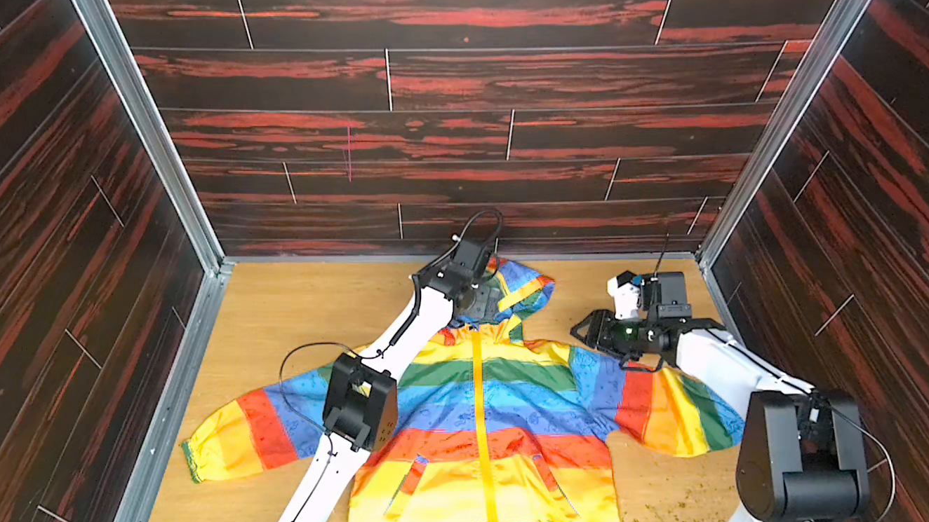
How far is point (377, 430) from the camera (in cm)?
69.9
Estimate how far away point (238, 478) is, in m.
0.891
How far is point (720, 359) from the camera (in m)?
0.606
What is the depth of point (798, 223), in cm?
94.4
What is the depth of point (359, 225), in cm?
117.7
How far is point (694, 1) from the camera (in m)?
0.809
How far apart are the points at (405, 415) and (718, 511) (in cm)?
55.8
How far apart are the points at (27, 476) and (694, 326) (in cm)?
92.3
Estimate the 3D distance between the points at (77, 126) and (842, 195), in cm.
122.6
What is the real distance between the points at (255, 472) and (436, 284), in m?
0.458
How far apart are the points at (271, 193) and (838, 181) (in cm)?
104.4
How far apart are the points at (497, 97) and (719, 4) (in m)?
0.371
